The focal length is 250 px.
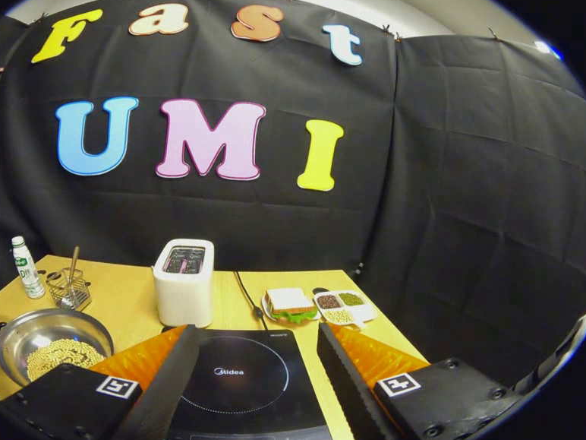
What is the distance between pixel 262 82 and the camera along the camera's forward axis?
2.531 feet

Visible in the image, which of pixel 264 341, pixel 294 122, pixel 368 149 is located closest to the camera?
pixel 264 341

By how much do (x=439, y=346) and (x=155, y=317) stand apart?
1.112 metres

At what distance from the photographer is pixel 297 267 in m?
1.035

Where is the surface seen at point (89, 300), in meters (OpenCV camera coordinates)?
(-0.544, 0.257, 0.458)

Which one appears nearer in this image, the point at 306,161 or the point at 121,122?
the point at 121,122

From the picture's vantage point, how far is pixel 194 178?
0.786m

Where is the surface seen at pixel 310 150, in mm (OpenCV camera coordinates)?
(72, -300, 912)

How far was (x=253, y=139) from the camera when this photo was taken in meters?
0.821

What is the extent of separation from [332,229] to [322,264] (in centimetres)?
18.5

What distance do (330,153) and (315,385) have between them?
34.65 inches

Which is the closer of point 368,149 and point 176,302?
point 176,302

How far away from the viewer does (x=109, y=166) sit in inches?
25.13

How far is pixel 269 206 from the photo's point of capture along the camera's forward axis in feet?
2.998

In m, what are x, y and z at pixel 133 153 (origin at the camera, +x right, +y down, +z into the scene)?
(-0.529, -0.258, 0.673)

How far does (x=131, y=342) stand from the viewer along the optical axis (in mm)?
384

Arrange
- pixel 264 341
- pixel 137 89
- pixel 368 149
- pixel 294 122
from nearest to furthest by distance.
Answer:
pixel 264 341
pixel 137 89
pixel 294 122
pixel 368 149

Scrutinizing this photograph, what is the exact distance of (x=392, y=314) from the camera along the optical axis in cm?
102.6

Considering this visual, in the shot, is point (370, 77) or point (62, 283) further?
point (370, 77)

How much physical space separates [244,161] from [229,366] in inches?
28.38

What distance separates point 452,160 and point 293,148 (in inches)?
25.99

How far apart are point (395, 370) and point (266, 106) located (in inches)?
36.00

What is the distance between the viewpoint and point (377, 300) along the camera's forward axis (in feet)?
3.613
